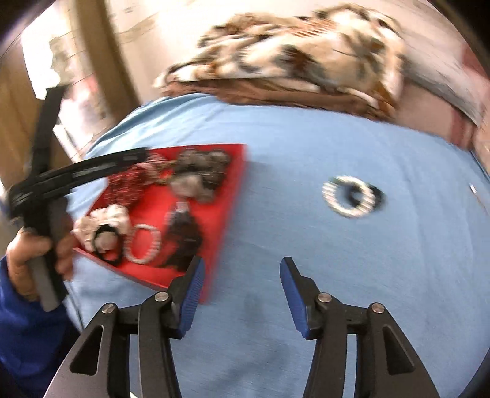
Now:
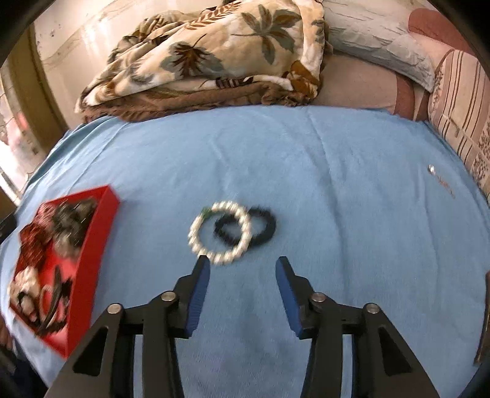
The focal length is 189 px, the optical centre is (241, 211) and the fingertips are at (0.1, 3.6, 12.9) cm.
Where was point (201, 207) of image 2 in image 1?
[327, 177]
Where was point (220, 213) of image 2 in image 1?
[347, 183]
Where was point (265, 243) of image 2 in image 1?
[380, 210]
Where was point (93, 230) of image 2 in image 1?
[236, 175]
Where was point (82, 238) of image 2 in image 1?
[220, 180]
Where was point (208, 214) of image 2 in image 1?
[337, 183]
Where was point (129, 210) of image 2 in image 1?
[261, 170]
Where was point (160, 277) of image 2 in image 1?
[303, 222]
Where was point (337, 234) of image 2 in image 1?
[416, 216]
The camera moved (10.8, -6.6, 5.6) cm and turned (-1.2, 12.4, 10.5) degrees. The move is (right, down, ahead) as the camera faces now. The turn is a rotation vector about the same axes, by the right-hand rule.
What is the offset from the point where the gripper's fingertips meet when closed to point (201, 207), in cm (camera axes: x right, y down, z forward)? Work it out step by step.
Match in image 1: (327, 177)
Lens distortion: too large to triangulate
Depth ≈ 21.7 cm
Right of the camera = (x − centre x) × depth ÷ focal length = (201 − 241) × 21.7 ÷ 189 = -4.6 cm
Down from the camera = (y − centre y) × depth ÷ focal length = (207 − 211) × 21.7 ÷ 189 = -0.5 cm
Offset = (right, down, depth) − fingertips = (-4.6, -0.5, 21.7) − (0.1, 3.6, 12.9) = (-4.7, -4.1, 8.8) cm
Is that point where the fingertips would close? no
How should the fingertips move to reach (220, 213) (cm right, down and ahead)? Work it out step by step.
Match in image 1: (347, 183)
Lens distortion: too large to triangulate
Depth ≈ 20.7 cm
Right of the camera = (x − centre x) × depth ÷ focal length = (220 − 241) × 20.7 ÷ 189 = -2.3 cm
Down from the camera = (y − centre y) × depth ÷ focal length = (213 − 211) × 20.7 ÷ 189 = 0.2 cm
Offset = (right, down, depth) − fingertips = (-2.3, 0.2, 20.7) − (0.1, 3.6, 12.9) = (-2.4, -3.4, 7.8) cm
Is that point where the fingertips would close? no
